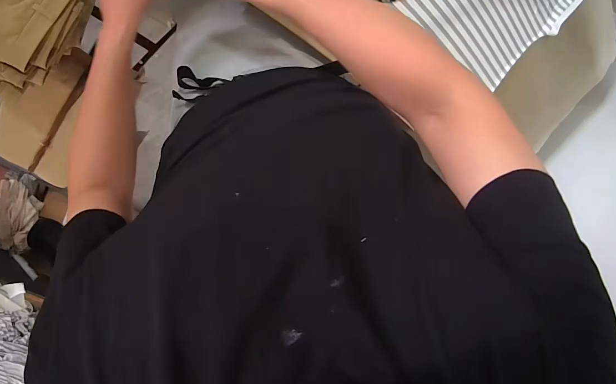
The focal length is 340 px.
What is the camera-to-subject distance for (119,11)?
1.077 ft

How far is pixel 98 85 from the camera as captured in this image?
346 millimetres

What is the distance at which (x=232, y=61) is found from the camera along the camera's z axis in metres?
0.465

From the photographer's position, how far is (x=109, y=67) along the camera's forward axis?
345mm

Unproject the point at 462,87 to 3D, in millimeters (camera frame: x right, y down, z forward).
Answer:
(139, -88, 273)

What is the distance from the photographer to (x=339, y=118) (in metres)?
0.327

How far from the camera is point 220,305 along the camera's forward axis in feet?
0.617

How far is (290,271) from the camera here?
20.5 centimetres

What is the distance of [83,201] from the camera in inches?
13.66

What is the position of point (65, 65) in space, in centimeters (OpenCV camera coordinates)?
(-49.8, -25.5, 54.3)

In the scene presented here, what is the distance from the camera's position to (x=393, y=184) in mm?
273

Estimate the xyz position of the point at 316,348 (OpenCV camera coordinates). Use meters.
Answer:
(0.007, 0.092, 0.186)
